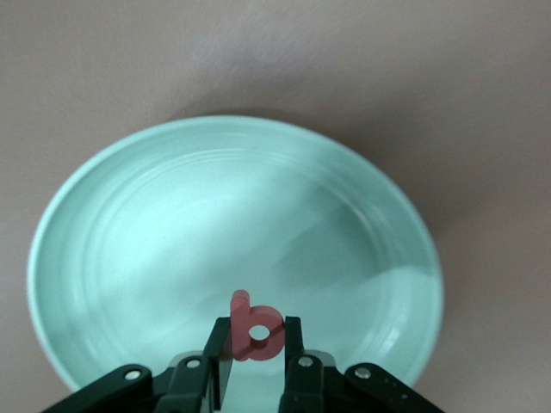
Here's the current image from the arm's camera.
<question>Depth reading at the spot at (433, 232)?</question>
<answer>17.4 centimetres</answer>
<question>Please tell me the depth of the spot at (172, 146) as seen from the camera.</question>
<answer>14.3 centimetres</answer>
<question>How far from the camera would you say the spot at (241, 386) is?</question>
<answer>19.7 centimetres</answer>
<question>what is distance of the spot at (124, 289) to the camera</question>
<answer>17.5 centimetres</answer>
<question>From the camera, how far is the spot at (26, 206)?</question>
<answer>16.8 centimetres</answer>
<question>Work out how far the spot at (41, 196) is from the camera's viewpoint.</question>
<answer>16.6 centimetres</answer>
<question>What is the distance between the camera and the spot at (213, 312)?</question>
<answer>18.1 centimetres</answer>
